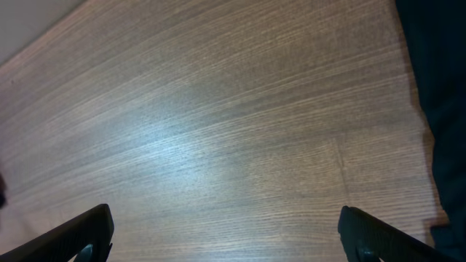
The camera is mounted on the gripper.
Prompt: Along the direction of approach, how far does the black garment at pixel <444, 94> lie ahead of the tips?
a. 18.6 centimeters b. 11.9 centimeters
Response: b.

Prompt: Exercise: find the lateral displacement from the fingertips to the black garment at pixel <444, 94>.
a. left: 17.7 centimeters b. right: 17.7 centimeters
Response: b.

